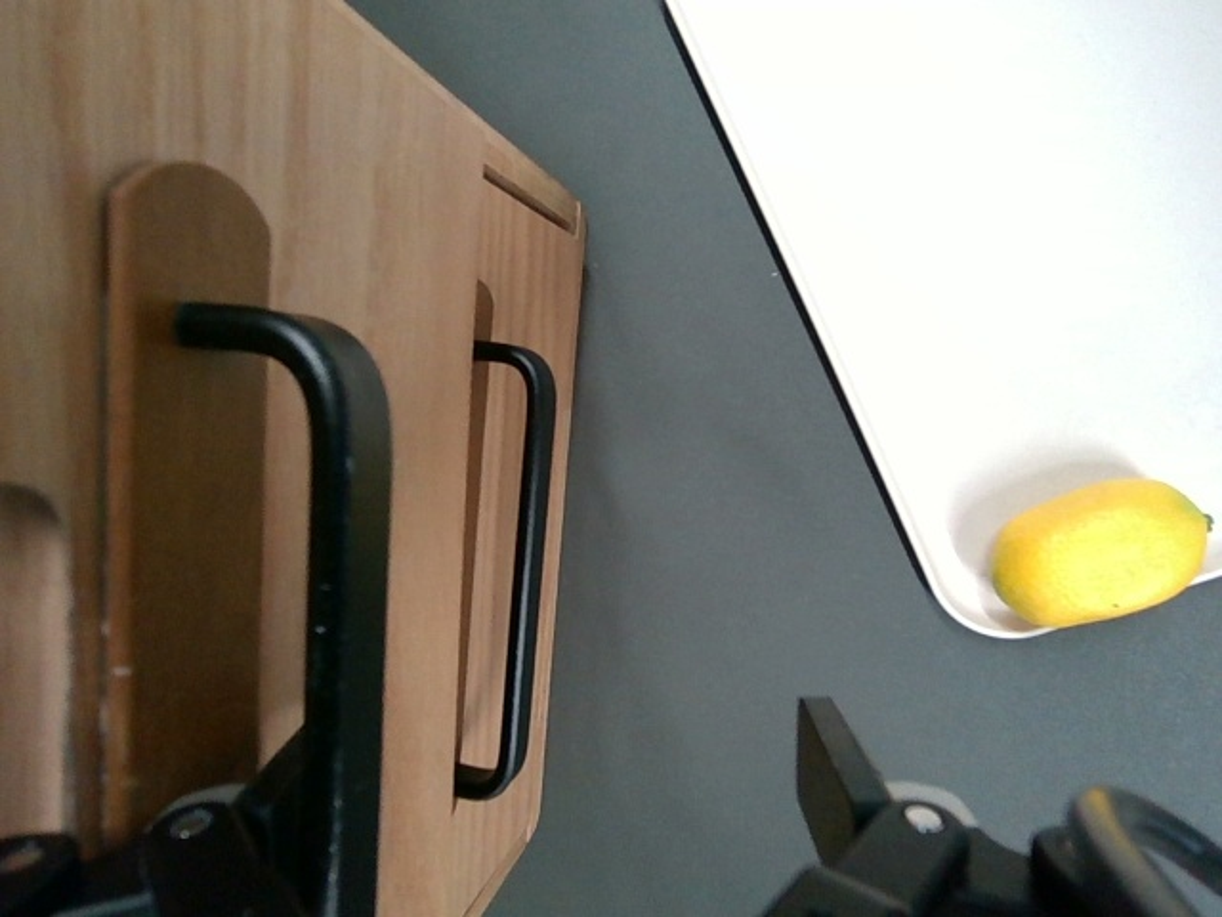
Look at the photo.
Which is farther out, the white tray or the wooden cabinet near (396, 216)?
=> the white tray
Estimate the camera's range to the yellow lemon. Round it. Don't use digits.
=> twenty-nine centimetres
